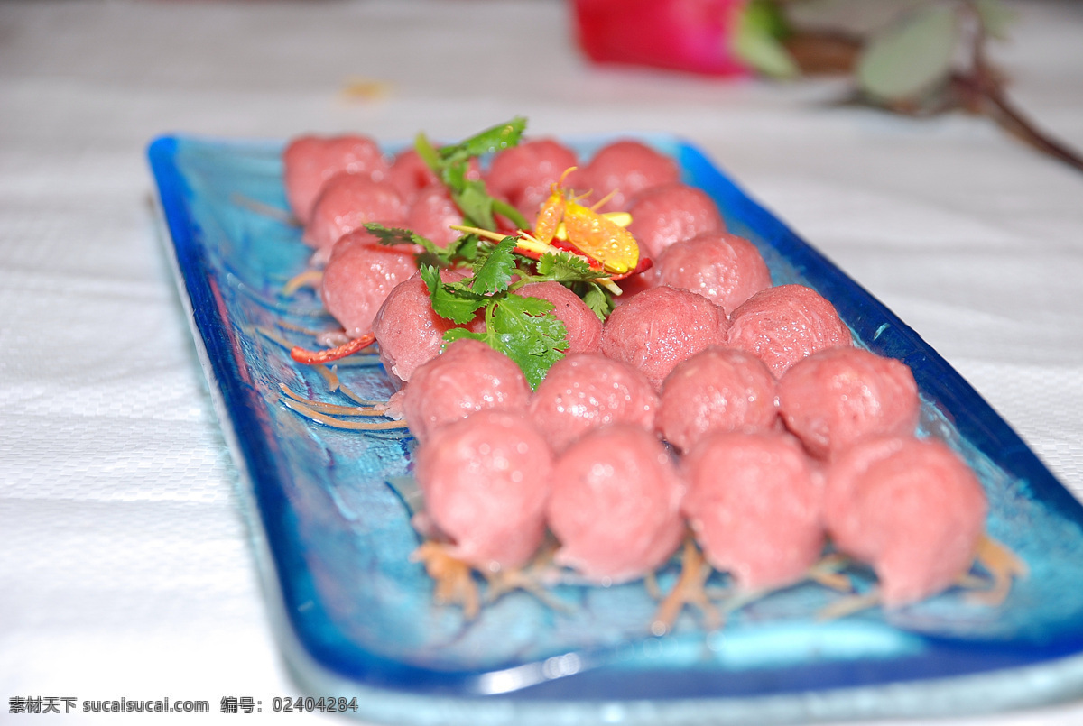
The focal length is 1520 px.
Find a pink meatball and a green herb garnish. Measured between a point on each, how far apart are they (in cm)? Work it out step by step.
Pink meatball: pixel (905, 513), depth ≈ 32.3 cm
Green herb garnish: pixel (460, 164), depth ≈ 45.2 cm
Difference in the image plane ≈ 13.6 cm
Depth difference = 45.2 − 32.3 = 12.9 cm
Straight-line distance = √(difference in the image plane² + depth difference²) = √(13.6² + 12.9²) = 18.7 cm
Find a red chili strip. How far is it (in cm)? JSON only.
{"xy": [331, 352], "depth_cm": 41.4}
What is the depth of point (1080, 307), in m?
0.51
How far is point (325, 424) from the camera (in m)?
0.38
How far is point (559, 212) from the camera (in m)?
0.42
